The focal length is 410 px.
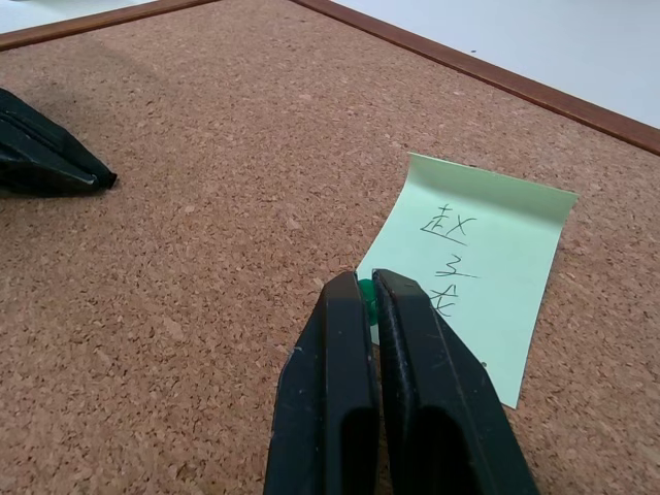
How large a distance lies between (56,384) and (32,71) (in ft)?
0.595

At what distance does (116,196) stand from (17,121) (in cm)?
3.9

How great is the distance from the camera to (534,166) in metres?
0.159

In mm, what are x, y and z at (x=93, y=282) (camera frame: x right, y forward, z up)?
(-66, 116, -10)

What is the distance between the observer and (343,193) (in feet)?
0.473

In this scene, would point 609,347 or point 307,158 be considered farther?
point 307,158

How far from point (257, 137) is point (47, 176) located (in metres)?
0.075

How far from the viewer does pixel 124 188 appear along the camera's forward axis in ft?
0.471

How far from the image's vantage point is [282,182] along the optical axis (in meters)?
0.147

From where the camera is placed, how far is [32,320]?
0.107 metres

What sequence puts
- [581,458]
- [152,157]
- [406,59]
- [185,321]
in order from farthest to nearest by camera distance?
[406,59], [152,157], [185,321], [581,458]

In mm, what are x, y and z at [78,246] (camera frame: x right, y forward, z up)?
(-76, 125, 0)

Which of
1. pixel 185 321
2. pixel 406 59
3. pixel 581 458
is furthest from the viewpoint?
pixel 406 59

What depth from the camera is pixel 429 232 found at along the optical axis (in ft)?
0.429

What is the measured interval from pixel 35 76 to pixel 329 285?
20.1 centimetres

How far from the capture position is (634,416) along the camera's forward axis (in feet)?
0.308

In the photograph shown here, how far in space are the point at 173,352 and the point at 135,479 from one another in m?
0.029

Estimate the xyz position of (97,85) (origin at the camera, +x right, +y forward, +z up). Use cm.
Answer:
(-10.9, 19.4, 7.9)

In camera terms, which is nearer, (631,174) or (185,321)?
(185,321)

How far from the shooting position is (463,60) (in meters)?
0.219

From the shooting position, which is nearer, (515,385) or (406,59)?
(515,385)

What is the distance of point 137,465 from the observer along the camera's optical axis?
8.4 cm
